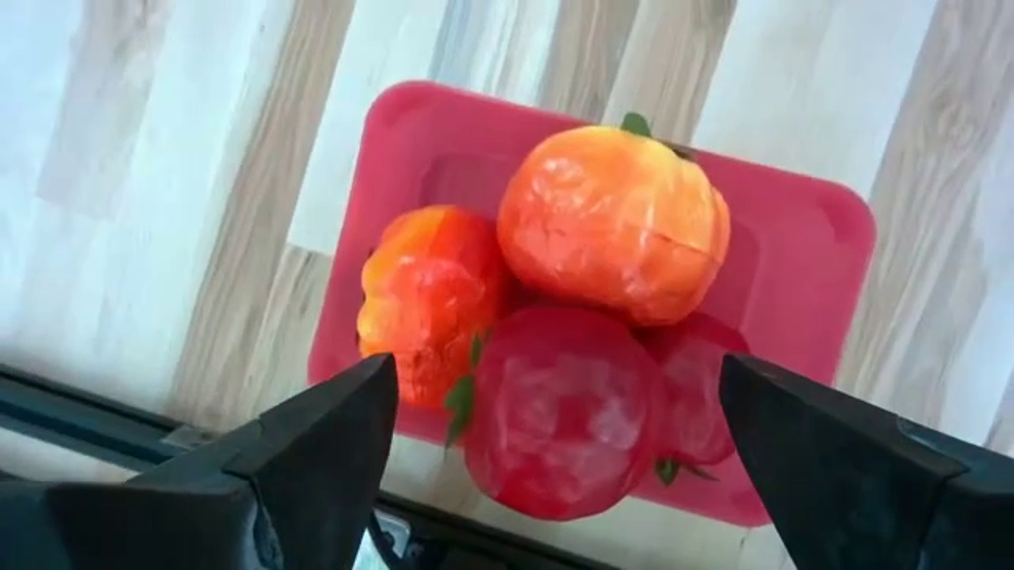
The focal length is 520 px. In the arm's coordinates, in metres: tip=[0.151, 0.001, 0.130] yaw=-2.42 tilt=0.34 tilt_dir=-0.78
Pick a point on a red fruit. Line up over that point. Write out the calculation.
Red fruit: at (561, 434)
Spot straight below the gripper: (552, 360)
Gap right in the picture: about 0.002 m
Gap up in the picture: about -0.018 m
Picture right, in the arm's axes = (cos(yaw), sin(yaw)) = (cos(-2.42), sin(-2.42)) = (-0.751, -0.661)
Picture up, in the arm's axes = (-sin(yaw), cos(yaw)) = (0.661, -0.751)
Move = gap right * picture right + gap up * picture up = 0.002 * (-0.751, -0.661) + (-0.018) * (0.661, -0.751) = (-0.013, 0.012) m
Target = tip + move = (0.151, 0.001) + (-0.013, 0.012) = (0.138, 0.013) m
Length of the move = sqrt((-0.013)^2 + 0.012^2) = 0.018 m
Lined up already (within 0.02 m)? 0.018 < 0.02, so yes
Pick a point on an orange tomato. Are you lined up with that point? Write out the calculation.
Orange tomato: at (613, 211)
Spot straight below the gripper: (552, 360)
Gap right in the picture: about 0.019 m
Gap up in the picture: about 0.043 m
Picture right, in the arm's axes = (cos(yaw), sin(yaw)) = (cos(-2.42), sin(-2.42)) = (-0.751, -0.661)
Picture up, in the arm's axes = (-sin(yaw), cos(yaw)) = (0.661, -0.751)
Move = gap right * picture right + gap up * picture up = 0.019 * (-0.751, -0.661) + 0.043 * (0.661, -0.751) = (0.014, -0.045) m
Target = tip + move = (0.151, 0.001) + (0.014, -0.045) = (0.165, -0.044) m
Length of the move = sqrt(0.014^2 + (-0.045)^2) = 0.047 m
Lined up (within 0.02 m)? 0.047 >= 0.02, so no
